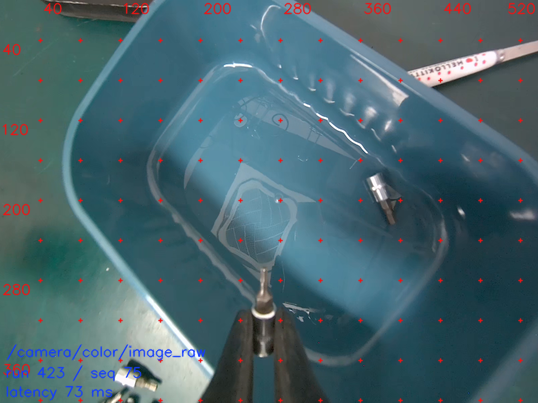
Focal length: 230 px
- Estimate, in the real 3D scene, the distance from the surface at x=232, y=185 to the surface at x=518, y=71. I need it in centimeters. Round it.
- Going straight from the surface at x=232, y=185 to the surface at x=518, y=71 covers 22 centimeters.
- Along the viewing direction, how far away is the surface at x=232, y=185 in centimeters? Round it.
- The z-distance from the camera to the surface at x=232, y=185 is 18 centimeters.
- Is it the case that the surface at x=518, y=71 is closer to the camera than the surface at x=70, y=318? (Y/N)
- Y.
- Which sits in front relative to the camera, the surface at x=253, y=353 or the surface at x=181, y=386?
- When the surface at x=253, y=353 and the surface at x=181, y=386 are compared by distance to the camera, the closer is the surface at x=253, y=353.
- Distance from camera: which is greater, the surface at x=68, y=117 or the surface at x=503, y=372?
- In terms of distance to the camera, between the surface at x=68, y=117 and the surface at x=503, y=372 the larger belongs to the surface at x=68, y=117.
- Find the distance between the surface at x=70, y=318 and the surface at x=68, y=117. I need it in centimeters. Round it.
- Straight-line distance, the surface at x=70, y=318 to the surface at x=68, y=117: 18 centimeters.
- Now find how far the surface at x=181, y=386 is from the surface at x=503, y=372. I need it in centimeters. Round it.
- From the surface at x=503, y=372 to the surface at x=181, y=386 it is 20 centimeters.
